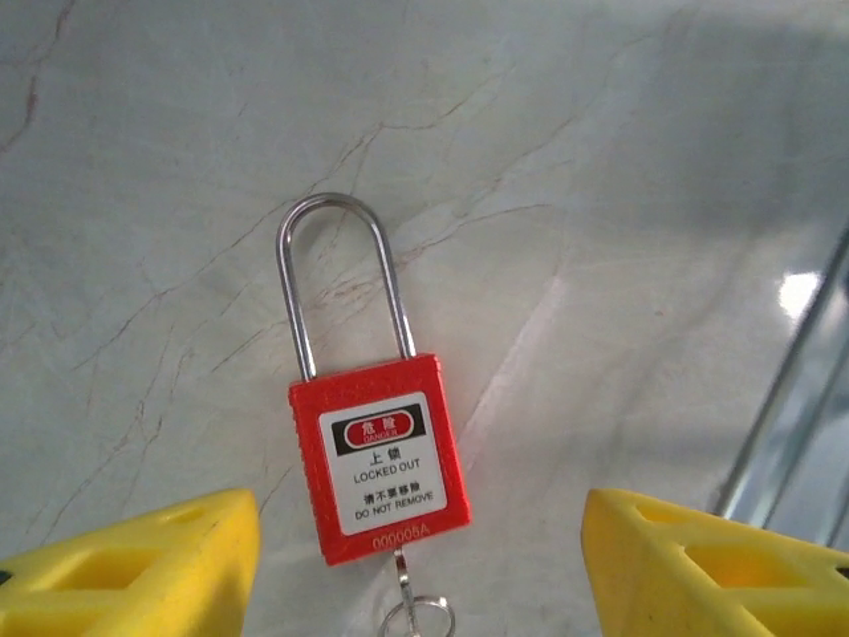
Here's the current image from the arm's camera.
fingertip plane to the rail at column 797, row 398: 8.5 cm.
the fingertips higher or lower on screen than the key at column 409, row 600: Higher.
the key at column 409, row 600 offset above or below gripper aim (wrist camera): 6.7 cm down.
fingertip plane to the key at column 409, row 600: 3.1 cm.
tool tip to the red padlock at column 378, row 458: 3.7 cm.
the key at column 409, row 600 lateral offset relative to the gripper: 0.3 cm left.
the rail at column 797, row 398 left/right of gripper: Right.
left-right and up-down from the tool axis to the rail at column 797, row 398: 13.6 cm right, 3.4 cm down.
